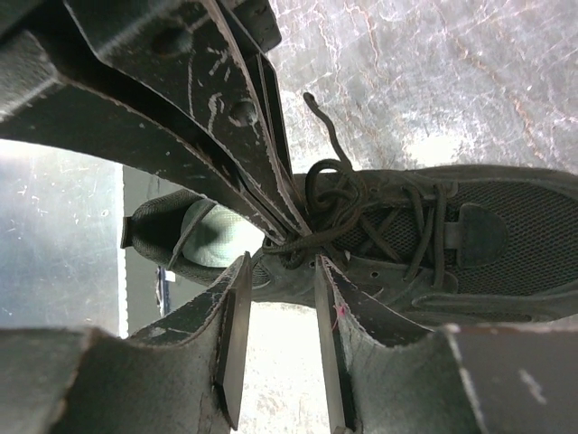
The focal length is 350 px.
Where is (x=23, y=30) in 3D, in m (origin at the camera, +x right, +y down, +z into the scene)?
(-0.047, -0.033, 0.062)

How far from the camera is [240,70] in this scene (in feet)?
0.27

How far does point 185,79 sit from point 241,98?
0.70 inches

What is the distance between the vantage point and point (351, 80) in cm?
27.7

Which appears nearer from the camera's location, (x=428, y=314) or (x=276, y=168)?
(x=276, y=168)

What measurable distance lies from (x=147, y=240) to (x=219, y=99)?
0.493ft

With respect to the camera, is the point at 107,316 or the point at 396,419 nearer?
the point at 396,419

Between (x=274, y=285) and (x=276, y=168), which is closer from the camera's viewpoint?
(x=276, y=168)

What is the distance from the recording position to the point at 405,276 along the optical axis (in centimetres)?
17.0

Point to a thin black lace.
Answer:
(361, 220)

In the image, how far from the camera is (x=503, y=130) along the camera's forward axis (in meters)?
0.23

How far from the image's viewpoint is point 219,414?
0.08 m

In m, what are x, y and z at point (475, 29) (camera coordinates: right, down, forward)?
(0.129, -0.129, 0.239)

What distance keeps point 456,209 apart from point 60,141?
0.16 meters

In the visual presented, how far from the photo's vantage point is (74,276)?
0.41m

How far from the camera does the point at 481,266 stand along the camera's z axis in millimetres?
164

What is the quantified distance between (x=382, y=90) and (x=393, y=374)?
0.829 feet

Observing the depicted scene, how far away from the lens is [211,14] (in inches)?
2.55
